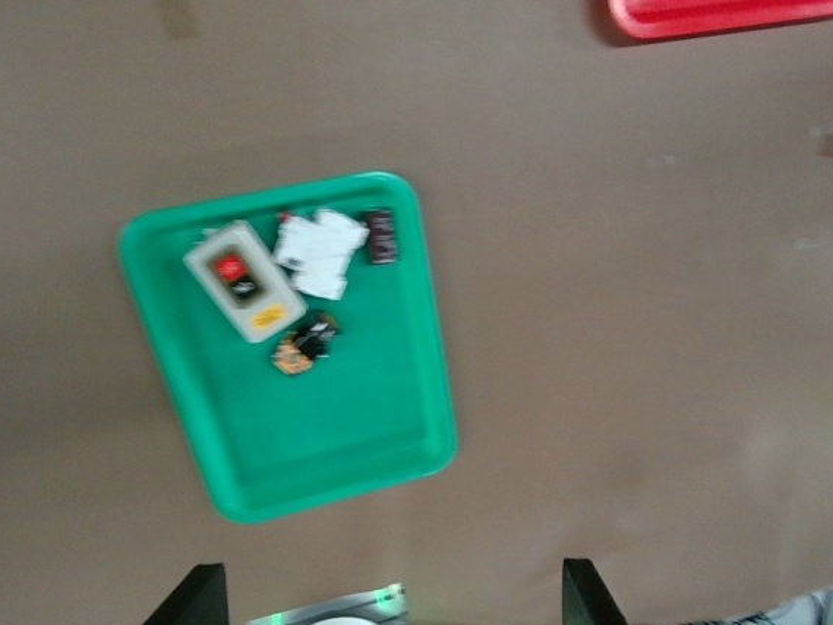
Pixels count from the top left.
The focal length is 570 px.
1. Before the grasp: does the green tray fit within a 500 mm grip aperture?
yes
2. please estimate depth for the green tray
(Unit: millimetres)
615
